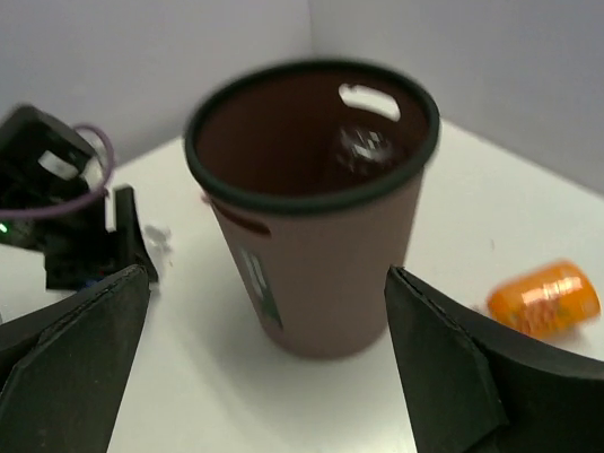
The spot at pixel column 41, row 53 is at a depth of 61 centimeters.
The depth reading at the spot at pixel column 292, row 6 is 83 centimeters.
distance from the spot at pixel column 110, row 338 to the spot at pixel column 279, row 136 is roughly 34 centimeters
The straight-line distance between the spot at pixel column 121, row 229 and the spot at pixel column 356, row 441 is 32 centimeters.
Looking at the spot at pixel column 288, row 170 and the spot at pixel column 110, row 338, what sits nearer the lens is the spot at pixel column 110, row 338.
